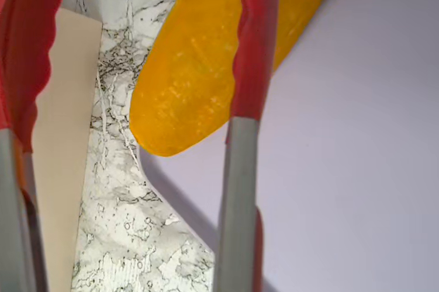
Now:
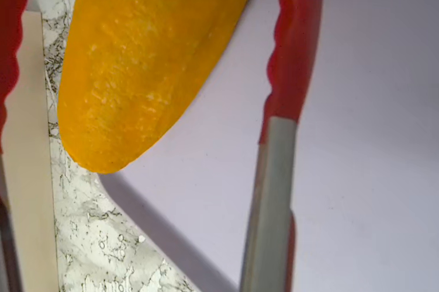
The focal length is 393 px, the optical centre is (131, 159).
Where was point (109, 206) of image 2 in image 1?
[142, 192]
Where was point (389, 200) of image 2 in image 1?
[383, 200]
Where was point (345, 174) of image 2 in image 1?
[353, 179]
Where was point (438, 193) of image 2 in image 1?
[419, 197]
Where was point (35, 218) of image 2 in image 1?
[68, 196]
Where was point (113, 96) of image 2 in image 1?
[188, 94]
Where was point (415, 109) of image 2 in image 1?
[409, 137]
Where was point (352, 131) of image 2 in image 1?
[362, 148]
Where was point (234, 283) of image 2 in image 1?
hidden
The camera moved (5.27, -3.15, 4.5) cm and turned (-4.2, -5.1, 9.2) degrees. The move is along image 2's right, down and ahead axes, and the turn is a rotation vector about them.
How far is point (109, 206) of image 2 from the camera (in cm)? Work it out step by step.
In image 1: (142, 192)
Lens distortion: small
Corrected for the turn = (142, 192) rotated by (4.2, 5.1, -9.2) degrees = (180, 158)
Disparity in x = 180 - 109 = 71 px
Pixels from centre = 180 - 131 = 49 px
Depth = (focal length · move right - pixels from centre · move ahead) / disparity = (393 · 5.27 - 49 · 4.5) / 71 = (2071.11 - 220.5) / 71 = 1850.61 / 71 = 26.1 cm
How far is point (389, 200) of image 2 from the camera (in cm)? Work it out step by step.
In image 1: (383, 200)
Lens distortion: small
Corrected for the turn = (383, 200) rotated by (4.2, 5.1, -9.2) degrees = (436, 127)
Disparity in y = 127 - 200 = -73 px
Pixels from centre = 127 - 159 = -32 px
Depth = (focal length · move down - pixels from centre · move ahead) / disparity = (393 · (-3.15) - (-32) · 4.5) / (-73) = (-1237.95 - (-144)) / (-73) = -1093.95 / (-73) = 15.0 cm
